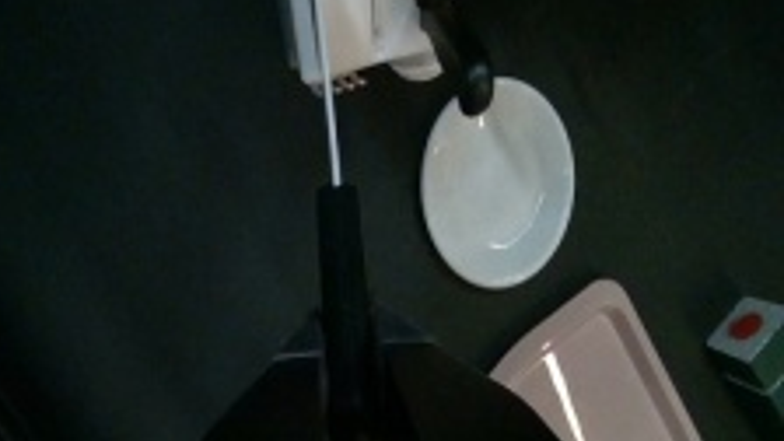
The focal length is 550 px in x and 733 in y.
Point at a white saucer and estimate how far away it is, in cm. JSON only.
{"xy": [498, 183], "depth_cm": 33.4}
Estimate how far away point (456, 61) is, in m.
0.197
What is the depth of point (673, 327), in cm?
35.1
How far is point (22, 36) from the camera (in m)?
0.318
